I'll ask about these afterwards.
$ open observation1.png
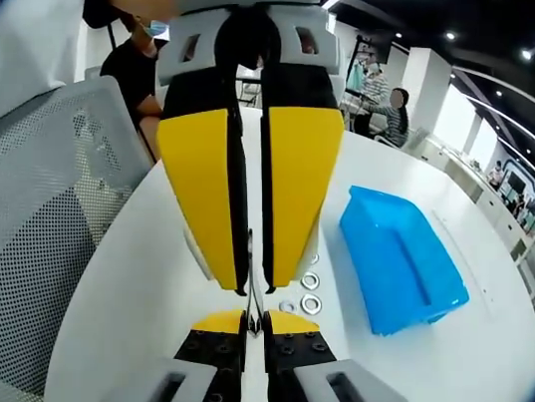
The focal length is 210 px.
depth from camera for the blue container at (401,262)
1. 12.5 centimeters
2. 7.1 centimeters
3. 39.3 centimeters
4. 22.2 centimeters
4. 22.2 centimeters
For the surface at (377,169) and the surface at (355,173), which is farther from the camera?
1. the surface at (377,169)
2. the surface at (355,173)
1. the surface at (377,169)
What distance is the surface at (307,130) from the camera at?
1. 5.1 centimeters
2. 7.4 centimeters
1. 5.1 centimeters
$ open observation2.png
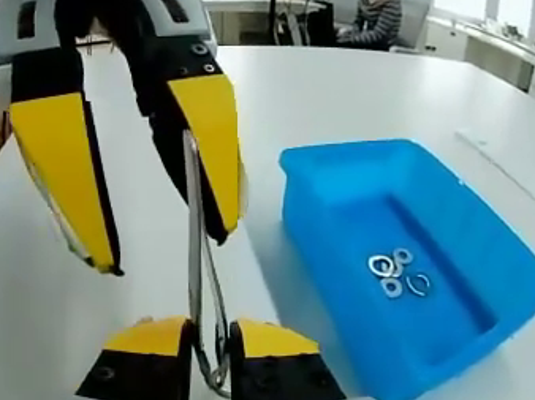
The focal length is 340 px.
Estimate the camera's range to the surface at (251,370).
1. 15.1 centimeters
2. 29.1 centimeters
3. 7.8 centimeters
3. 7.8 centimeters
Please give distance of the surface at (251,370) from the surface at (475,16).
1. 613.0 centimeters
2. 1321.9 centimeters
1. 613.0 centimeters
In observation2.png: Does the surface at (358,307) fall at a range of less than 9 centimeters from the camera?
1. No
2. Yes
1. No
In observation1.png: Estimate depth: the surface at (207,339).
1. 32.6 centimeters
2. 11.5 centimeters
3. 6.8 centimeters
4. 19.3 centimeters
3. 6.8 centimeters
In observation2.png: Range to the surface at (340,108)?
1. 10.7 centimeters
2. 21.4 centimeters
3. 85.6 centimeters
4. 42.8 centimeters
4. 42.8 centimeters
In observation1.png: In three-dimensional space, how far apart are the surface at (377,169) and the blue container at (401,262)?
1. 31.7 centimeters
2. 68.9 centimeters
1. 31.7 centimeters
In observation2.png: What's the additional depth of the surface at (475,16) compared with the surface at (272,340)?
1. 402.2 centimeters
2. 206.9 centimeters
1. 402.2 centimeters
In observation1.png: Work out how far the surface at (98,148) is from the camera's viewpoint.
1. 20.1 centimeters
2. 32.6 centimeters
1. 20.1 centimeters
